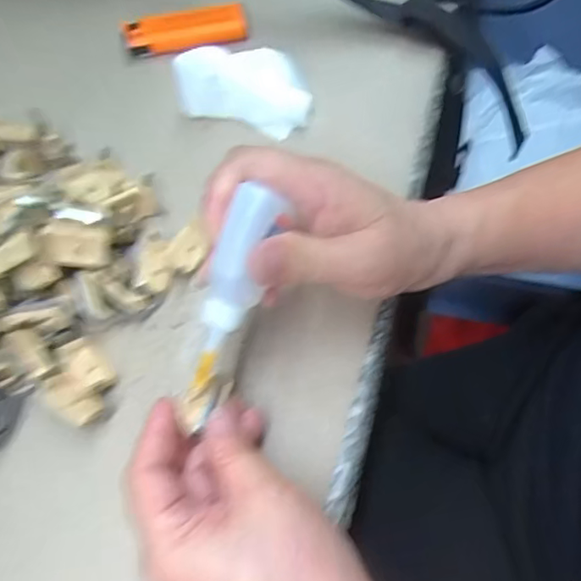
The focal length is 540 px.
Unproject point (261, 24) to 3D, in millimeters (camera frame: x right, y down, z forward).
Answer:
(-15, -183, 436)

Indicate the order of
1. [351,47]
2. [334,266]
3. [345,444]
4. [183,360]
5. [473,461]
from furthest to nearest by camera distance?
[351,47] → [473,461] → [183,360] → [345,444] → [334,266]

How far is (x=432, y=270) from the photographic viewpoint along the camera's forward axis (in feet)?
0.900

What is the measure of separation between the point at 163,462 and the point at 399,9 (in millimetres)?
338

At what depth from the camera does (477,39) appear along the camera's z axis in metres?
0.417

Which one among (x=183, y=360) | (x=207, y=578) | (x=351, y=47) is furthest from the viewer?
(x=351, y=47)

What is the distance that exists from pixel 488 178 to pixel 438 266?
492mm

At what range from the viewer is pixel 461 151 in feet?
1.565

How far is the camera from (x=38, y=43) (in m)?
0.461

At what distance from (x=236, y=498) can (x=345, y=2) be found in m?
0.342

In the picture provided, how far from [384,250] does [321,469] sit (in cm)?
11.6

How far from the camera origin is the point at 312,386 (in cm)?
29.5

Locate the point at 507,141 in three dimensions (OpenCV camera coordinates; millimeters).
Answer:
(274, -182, 681)

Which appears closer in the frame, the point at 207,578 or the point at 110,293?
the point at 207,578

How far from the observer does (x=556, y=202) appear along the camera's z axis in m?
0.292

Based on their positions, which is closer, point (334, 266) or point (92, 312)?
point (334, 266)

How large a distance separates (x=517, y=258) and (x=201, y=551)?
22.3 centimetres

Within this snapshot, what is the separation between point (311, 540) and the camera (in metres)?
0.205

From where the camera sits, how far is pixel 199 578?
19.8cm

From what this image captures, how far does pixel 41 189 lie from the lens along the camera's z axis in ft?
1.151

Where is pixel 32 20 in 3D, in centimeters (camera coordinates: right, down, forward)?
(-17.5, -18.3, 46.4)

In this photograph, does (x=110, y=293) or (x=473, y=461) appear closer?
(x=110, y=293)
